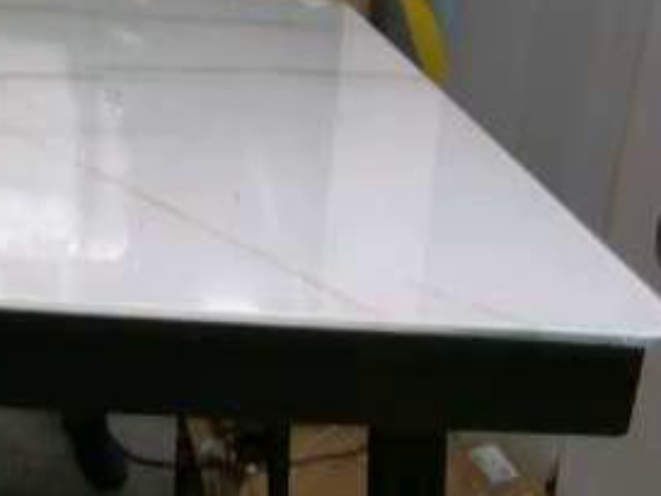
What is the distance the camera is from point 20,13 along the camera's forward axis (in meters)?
0.76

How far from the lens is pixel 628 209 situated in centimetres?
118.4

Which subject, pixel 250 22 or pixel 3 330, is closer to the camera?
pixel 3 330

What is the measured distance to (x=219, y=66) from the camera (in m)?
0.68

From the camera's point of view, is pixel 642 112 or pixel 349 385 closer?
pixel 349 385

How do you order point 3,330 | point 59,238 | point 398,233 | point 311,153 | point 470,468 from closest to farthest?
point 3,330 < point 59,238 < point 398,233 < point 311,153 < point 470,468

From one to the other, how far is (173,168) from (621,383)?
0.834ft

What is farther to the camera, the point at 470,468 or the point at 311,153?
the point at 470,468

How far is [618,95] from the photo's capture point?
120.6 cm

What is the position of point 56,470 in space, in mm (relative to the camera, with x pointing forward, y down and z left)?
(1328, 293, 479)

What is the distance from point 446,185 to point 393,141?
0.07 metres

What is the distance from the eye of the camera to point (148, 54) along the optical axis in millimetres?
681

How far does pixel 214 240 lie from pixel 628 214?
3.053 ft

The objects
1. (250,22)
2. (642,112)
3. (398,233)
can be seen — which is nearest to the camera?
(398,233)

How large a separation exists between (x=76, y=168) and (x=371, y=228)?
0.560 ft

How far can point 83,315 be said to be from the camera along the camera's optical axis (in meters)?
0.32

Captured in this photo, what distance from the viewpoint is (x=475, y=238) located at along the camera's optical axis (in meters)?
0.44

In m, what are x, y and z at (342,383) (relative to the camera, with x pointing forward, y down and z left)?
(0.353, 0.045, -0.004)

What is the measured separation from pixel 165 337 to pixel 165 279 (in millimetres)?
25

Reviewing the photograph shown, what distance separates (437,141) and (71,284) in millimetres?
318

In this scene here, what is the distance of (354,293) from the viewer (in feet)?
1.19

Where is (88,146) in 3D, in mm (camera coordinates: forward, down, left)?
(472, -47, 151)

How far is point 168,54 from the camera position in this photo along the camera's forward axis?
2.263 ft
